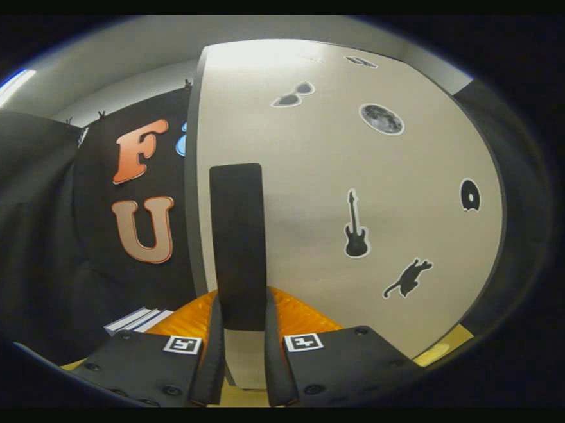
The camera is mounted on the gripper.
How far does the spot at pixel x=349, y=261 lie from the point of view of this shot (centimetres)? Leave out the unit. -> 14.5
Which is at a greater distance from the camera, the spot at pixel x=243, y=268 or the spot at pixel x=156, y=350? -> spot at pixel x=243, y=268
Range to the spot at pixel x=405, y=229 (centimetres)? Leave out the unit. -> 14.7
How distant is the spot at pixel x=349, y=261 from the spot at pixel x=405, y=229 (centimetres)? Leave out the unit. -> 5.5
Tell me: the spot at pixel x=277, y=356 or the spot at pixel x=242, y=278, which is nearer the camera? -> spot at pixel x=277, y=356
